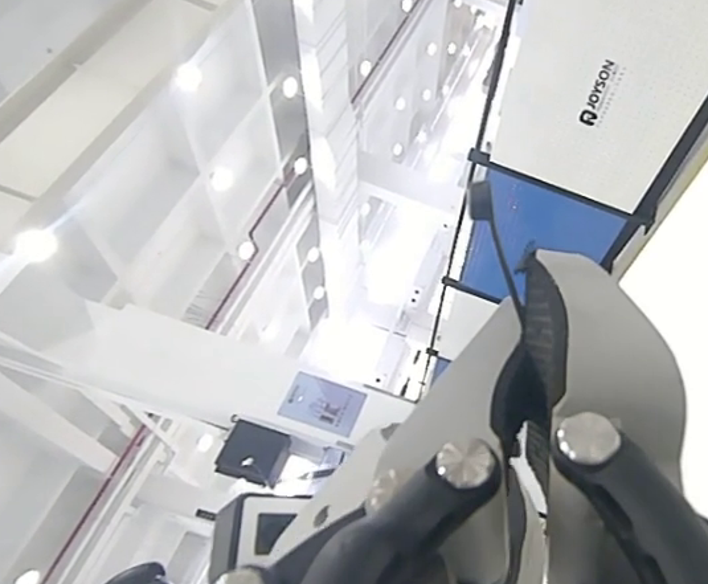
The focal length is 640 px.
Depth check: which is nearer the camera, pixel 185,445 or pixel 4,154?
pixel 4,154
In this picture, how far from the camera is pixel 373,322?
9.01 metres
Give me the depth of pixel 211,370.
6.17 metres
